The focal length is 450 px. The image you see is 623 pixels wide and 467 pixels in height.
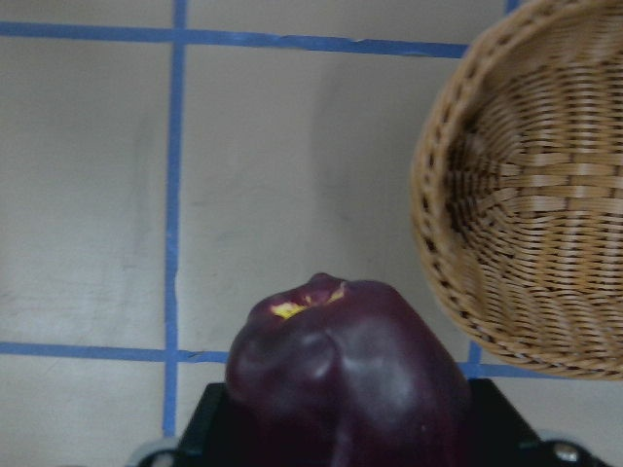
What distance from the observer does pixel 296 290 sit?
5.78 inches

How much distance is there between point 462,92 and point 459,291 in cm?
11.7

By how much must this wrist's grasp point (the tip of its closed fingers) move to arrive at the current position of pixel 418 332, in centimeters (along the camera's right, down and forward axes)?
(1.7, -3.0, -3.4)

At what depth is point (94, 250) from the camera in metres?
0.34

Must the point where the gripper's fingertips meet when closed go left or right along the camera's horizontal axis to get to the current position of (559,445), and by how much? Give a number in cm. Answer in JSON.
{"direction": "right", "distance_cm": 4.6}

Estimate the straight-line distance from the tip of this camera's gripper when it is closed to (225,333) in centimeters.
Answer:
20.8

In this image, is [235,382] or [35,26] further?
[35,26]

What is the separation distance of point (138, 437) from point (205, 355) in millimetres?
89

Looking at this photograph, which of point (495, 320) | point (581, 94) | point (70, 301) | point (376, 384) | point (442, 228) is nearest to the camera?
point (376, 384)

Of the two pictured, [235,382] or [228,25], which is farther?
[228,25]

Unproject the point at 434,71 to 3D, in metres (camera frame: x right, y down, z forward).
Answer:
(0.087, -0.116, 0.325)

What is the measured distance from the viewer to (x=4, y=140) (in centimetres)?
33.2

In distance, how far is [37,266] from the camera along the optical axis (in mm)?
345

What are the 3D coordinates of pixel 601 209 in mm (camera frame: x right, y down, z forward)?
(207, -17, 325)

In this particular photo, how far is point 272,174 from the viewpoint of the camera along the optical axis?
33.5 centimetres

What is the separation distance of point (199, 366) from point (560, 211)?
0.29 m

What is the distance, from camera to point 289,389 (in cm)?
11.8

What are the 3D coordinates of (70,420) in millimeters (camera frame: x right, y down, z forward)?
(-195, 150, 361)

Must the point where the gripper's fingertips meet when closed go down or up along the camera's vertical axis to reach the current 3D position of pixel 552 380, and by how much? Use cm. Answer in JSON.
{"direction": "down", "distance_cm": 5.9}

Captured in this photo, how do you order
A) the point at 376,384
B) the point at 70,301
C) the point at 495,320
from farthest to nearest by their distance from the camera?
the point at 70,301 → the point at 495,320 → the point at 376,384

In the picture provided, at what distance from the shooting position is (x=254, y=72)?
0.33 metres

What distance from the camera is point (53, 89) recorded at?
0.33 meters

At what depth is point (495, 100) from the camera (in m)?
0.32

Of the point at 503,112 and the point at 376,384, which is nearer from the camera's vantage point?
the point at 376,384

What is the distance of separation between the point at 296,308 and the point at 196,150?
230 millimetres

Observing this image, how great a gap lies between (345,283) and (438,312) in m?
0.23

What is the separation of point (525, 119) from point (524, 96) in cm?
1.5
